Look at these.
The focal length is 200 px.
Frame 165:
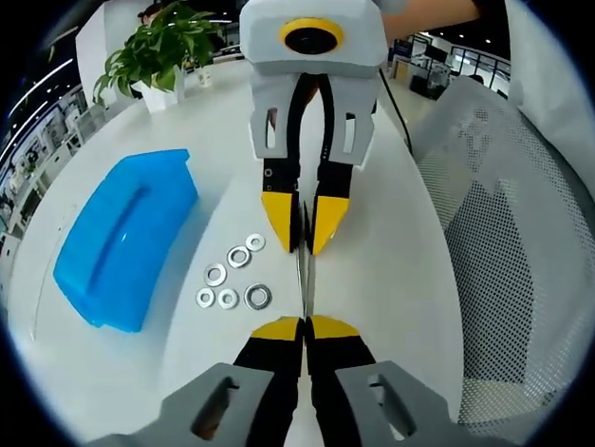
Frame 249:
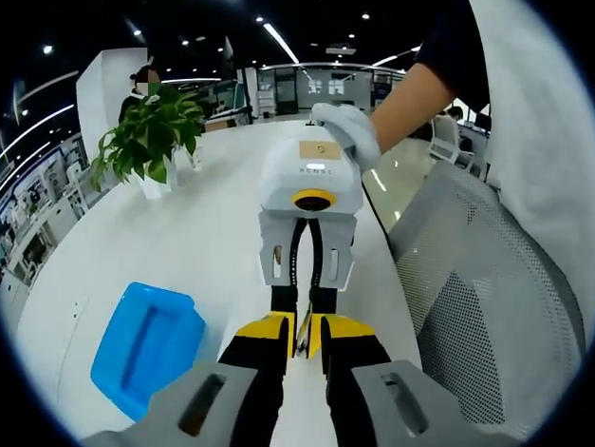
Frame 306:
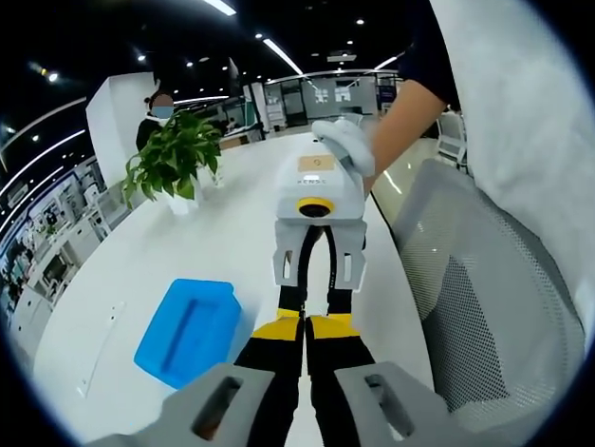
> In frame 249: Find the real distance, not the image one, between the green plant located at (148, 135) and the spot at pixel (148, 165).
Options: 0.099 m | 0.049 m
0.099 m
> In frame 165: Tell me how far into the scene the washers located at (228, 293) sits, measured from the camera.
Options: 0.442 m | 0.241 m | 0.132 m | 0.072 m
0.132 m
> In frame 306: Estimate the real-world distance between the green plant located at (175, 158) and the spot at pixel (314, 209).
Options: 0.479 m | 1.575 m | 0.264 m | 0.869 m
0.479 m
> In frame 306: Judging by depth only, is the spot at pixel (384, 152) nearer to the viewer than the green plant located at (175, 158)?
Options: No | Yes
Yes
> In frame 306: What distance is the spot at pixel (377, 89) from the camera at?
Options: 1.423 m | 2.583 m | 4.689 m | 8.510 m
4.689 m
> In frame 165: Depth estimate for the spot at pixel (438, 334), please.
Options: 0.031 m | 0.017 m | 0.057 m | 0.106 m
0.106 m
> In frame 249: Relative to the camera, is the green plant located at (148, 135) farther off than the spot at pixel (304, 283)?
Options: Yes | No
Yes
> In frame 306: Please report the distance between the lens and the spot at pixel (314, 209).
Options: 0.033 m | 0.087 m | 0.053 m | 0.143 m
0.143 m
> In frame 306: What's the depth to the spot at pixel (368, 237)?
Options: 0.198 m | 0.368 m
0.368 m
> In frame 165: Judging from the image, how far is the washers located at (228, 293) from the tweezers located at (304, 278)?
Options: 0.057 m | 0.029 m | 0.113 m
0.057 m
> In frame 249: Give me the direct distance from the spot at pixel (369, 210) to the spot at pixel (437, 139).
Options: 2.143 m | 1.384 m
2.143 m
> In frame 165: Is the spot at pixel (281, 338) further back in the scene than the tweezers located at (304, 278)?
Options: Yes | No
No
